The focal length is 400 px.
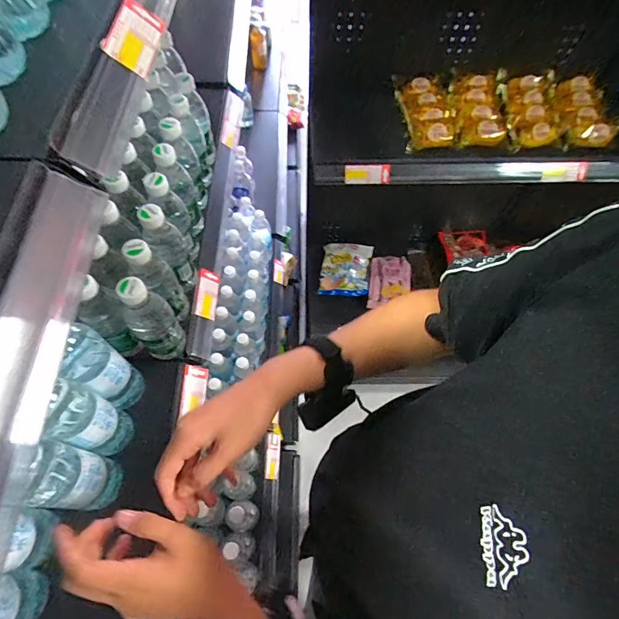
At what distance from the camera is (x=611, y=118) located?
825 millimetres

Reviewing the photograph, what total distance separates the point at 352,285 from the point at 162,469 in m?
0.969

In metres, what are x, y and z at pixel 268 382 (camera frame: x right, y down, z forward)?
(-0.042, 0.075, 0.409)

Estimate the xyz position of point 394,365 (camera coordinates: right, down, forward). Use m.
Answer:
(0.102, 0.067, 0.478)

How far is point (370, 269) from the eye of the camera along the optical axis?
1295 mm

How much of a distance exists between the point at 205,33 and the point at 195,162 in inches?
34.23

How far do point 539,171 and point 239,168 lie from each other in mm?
863

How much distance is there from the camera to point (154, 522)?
365 millimetres

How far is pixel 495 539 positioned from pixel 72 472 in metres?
0.403

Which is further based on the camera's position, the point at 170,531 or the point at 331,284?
the point at 331,284

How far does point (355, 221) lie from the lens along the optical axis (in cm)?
135.8

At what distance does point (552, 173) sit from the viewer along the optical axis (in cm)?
83.3

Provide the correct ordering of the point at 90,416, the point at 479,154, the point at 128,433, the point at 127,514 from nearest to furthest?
the point at 127,514 → the point at 90,416 → the point at 128,433 → the point at 479,154

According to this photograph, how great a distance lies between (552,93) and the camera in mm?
851

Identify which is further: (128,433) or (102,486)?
(128,433)

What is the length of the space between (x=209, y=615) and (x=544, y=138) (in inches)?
37.37

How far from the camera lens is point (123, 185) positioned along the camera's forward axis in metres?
0.580

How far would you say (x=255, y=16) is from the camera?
1.795m

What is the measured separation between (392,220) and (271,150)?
67.4 cm

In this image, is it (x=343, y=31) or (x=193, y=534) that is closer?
(x=193, y=534)

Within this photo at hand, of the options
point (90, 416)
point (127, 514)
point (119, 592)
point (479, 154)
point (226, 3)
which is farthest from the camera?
point (226, 3)

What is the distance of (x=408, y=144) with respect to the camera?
0.805m

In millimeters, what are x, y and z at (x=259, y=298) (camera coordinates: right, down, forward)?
(-140, -32, 1109)
